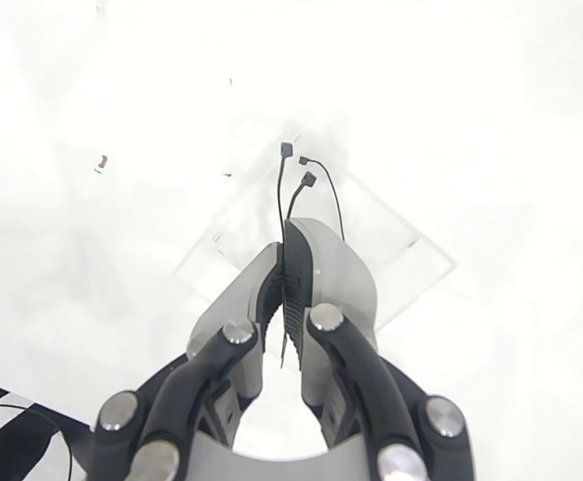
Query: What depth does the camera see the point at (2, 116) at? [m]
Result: 0.184 metres
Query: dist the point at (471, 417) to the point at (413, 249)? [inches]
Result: 4.6 inches
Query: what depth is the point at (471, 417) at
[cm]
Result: 20.5 centimetres
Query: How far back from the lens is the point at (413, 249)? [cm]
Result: 17.9 centimetres
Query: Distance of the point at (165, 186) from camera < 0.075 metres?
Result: no
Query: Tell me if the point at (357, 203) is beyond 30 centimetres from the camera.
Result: no
